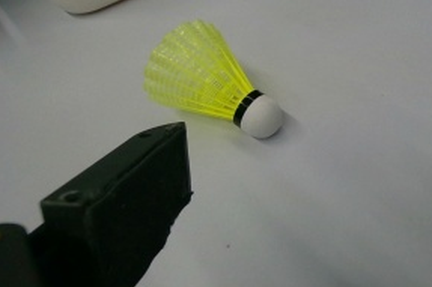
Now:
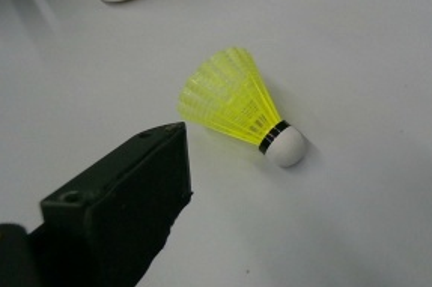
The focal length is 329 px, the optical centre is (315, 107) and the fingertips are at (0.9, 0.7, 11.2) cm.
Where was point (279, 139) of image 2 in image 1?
[253, 107]
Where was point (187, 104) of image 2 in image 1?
[153, 80]
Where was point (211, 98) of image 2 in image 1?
[178, 70]
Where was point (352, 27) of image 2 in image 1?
[326, 12]
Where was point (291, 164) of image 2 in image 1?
[268, 135]
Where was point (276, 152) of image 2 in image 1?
[250, 122]
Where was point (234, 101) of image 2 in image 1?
[202, 71]
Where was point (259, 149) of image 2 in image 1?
[234, 122]
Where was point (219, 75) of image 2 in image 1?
[185, 46]
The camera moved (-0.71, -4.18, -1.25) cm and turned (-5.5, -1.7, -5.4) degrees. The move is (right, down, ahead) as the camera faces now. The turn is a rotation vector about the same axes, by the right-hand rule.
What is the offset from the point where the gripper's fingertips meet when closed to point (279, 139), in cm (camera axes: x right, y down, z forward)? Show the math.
Same point in image 1: (253, 107)
Lens distortion: small
With the camera's turn undone = (253, 107) rotated by (5.5, 1.7, 5.4) degrees = (265, 70)
Shift in y = 70 - 139 = -69 px
Pixels from centre = 70 - 107 = -37 px
Depth = (focal length * move down - pixels from centre * move ahead) / shift = (329 * (-4.18) - (-37) * (-1.25)) / (-69) = (-1375.22 - 46.25) / (-69) = -1421.47 / (-69) = 20.6 cm
Right of the camera = (x - centre x) * depth / focal length = (279 - 315) * 20.6 / 329 = -2.3 cm
Down from the camera = (y - centre y) * depth / focal length = (139 - 107) * 20.6 / 329 = 2.0 cm
Offset = (right, down, depth) - fingertips = (-2.3, 2.0, 20.6) - (0.9, 0.7, 11.2) = (-3.2, 1.3, 9.4) cm
Would the fingertips close on that exact spot? no
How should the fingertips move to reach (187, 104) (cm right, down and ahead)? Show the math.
Same point in image 1: (153, 80)
Lens distortion: small
With the camera's turn undone = (153, 80) rotated by (5.5, 1.7, 5.4) degrees = (167, 34)
Shift in y = 34 - 104 = -70 px
Pixels from centre = 34 - 107 = -73 px
Depth = (focal length * move down - pixels from centre * move ahead) / shift = (329 * (-4.18) - (-73) * (-1.25)) / (-70) = (-1375.22 - 91.25) / (-70) = -1466.47 / (-70) = 20.9 cm
Right of the camera = (x - centre x) * depth / focal length = (187 - 315) * 20.9 / 329 = -8.1 cm
Down from the camera = (y - centre y) * depth / focal length = (104 - 107) * 20.9 / 329 = -0.2 cm
Offset = (right, down, depth) - fingertips = (-8.1, -0.2, 20.9) - (0.9, 0.7, 11.2) = (-9.0, -0.9, 9.7) cm
Would the fingertips close on that exact spot? no
